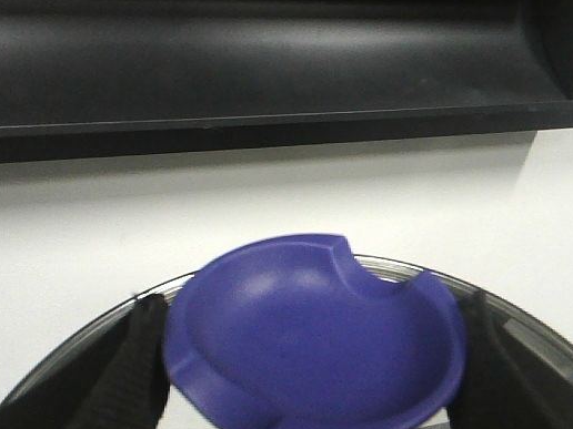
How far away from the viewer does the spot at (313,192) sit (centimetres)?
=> 45.5
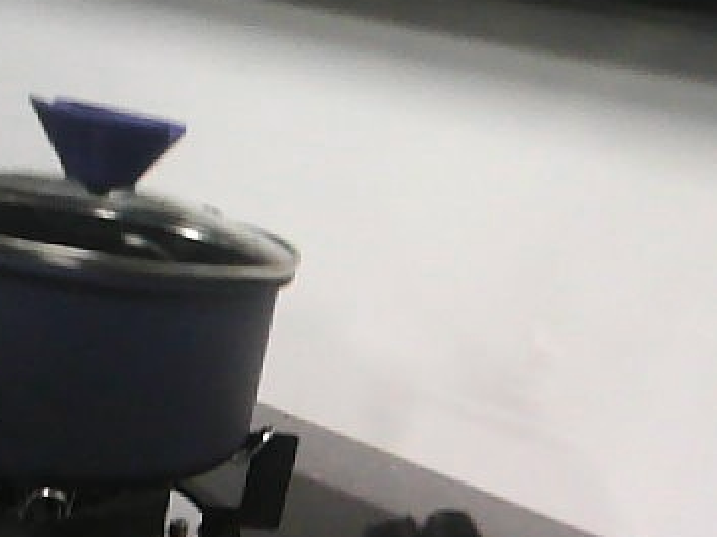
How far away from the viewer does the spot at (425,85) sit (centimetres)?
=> 61.9
